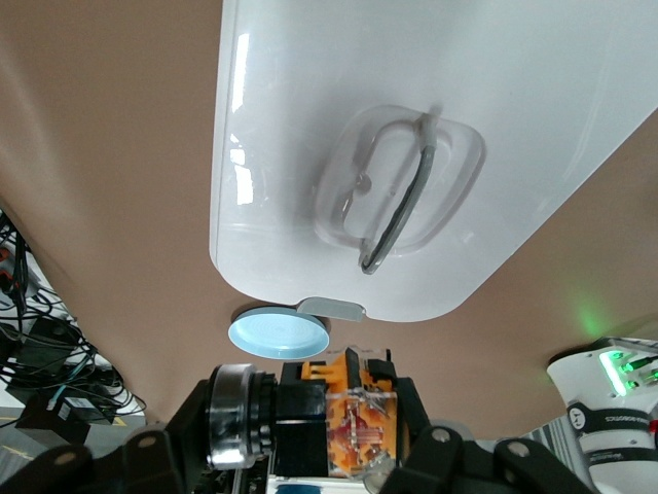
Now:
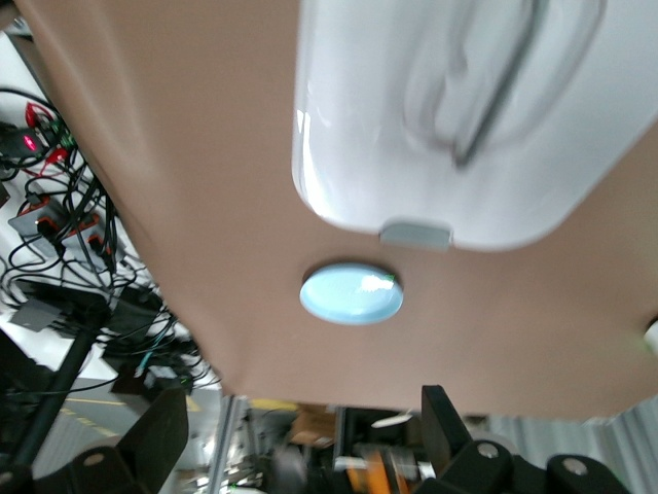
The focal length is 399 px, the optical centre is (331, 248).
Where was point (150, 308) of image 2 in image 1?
[67, 341]
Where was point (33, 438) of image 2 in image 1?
out of view
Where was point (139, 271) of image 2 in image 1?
[55, 304]
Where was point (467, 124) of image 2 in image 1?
[373, 227]
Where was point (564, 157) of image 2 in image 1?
[460, 258]
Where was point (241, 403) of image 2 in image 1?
hidden
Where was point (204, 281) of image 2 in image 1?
[127, 317]
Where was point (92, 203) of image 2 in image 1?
[1, 238]
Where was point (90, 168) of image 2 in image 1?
[1, 207]
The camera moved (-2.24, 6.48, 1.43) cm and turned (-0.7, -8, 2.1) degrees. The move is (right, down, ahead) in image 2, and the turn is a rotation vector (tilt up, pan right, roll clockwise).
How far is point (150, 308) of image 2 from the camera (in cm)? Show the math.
In image 1: (67, 341)
Lens distortion: small
Without the rotation = (67, 341) rotated by (0.7, 8, -2.1) degrees = (144, 337)
Parallax in y = 337 − 308 = 29 px
Pixels from centre = 337 − 248 = 89 px
Depth = (focal length × move down − pixels from centre × move ahead) / parallax = (399 × 6.48 − 89 × 1.43) / 29 = (2585.52 − 127.27) / 29 = 2458.25 / 29 = 84.8 cm
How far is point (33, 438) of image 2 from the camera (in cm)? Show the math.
In image 1: out of view, so can't triangulate
Estimated depth ≈ 75.6 cm
